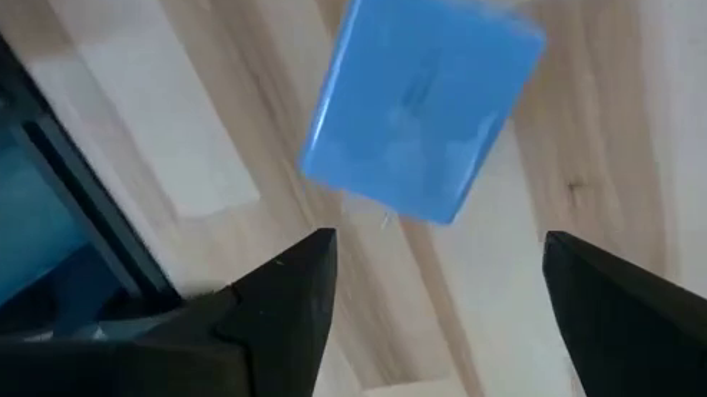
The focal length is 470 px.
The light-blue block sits 3.7 cm from the gripper's fingertips.
